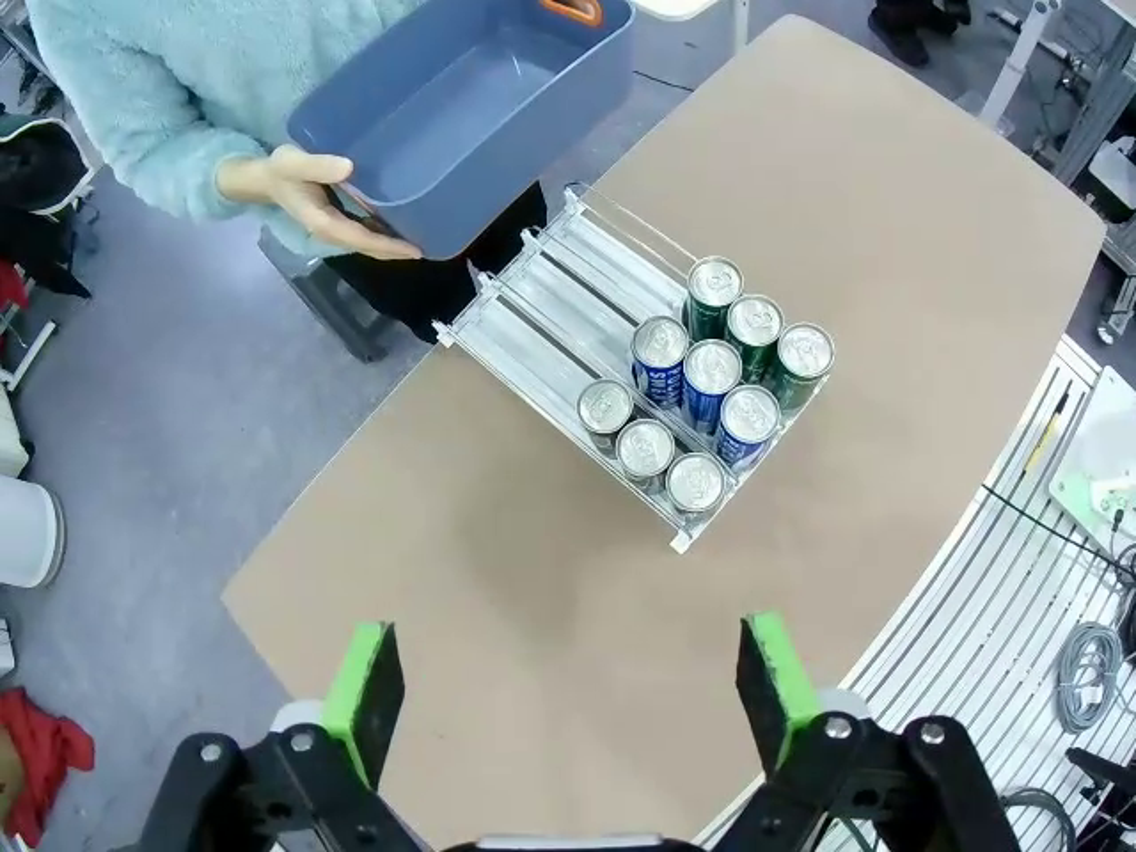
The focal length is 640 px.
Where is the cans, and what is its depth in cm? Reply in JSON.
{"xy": [703, 402], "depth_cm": 56.5}
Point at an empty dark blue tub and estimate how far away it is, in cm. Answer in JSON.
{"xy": [467, 109], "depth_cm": 55.3}
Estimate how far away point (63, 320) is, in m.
2.072
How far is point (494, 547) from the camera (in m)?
0.680
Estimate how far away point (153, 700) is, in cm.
158.9
